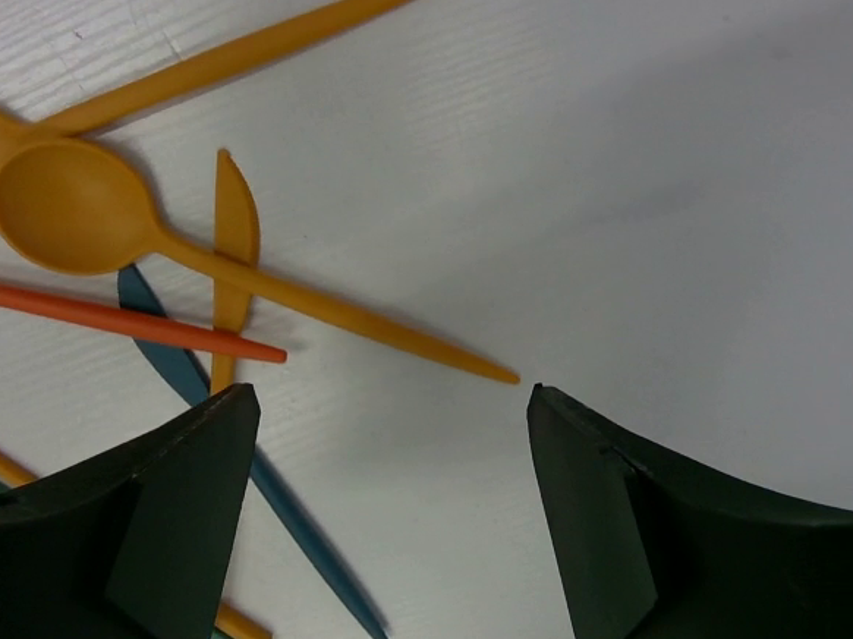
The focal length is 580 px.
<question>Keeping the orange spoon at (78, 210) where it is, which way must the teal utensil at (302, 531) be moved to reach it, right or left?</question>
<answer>Left.</answer>
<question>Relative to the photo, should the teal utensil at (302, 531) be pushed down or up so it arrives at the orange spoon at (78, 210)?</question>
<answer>Up.</answer>
